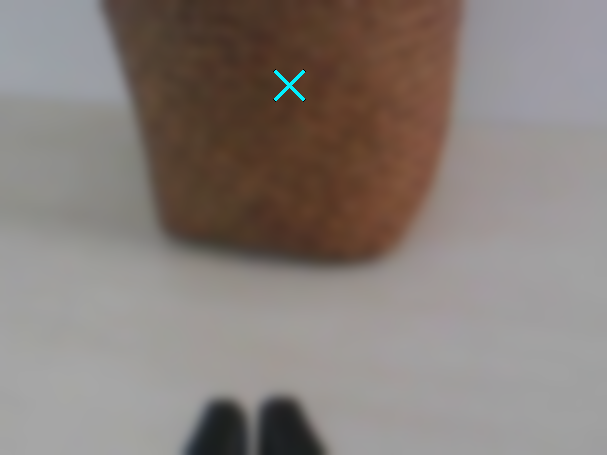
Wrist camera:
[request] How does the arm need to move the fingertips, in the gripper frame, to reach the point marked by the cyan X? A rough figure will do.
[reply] right by 1 inch, up by 0 inches and forward by 12 inches
